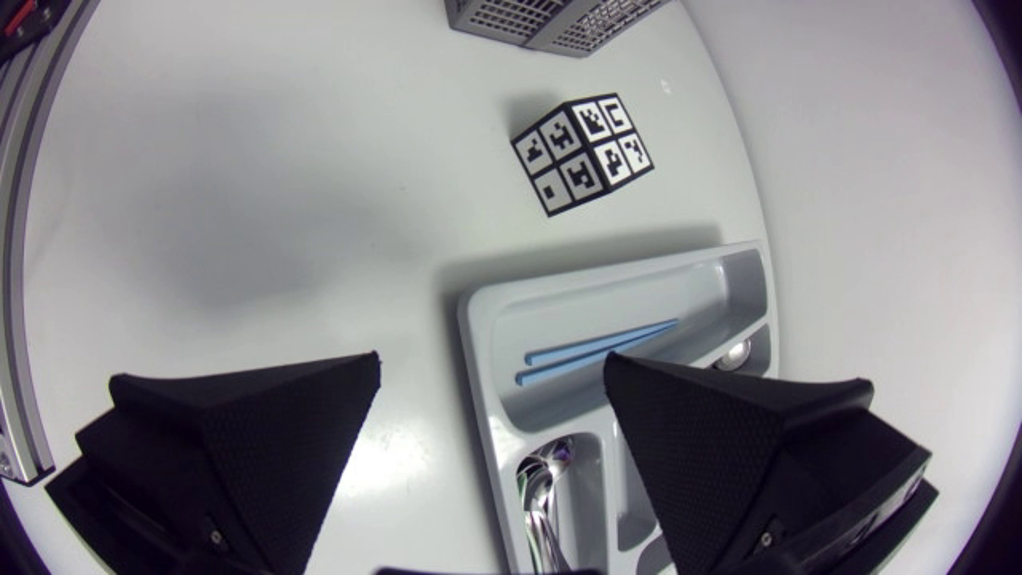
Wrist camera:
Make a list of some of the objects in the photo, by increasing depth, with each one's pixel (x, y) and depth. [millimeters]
1. black white marker cube: [586, 149]; 196 mm
2. gray plastic basket: [572, 27]; 230 mm
3. blue chopstick: [572, 350]; 236 mm
4. silver metal spoon: [736, 355]; 335 mm
5. gray cutlery tray: [719, 299]; 364 mm

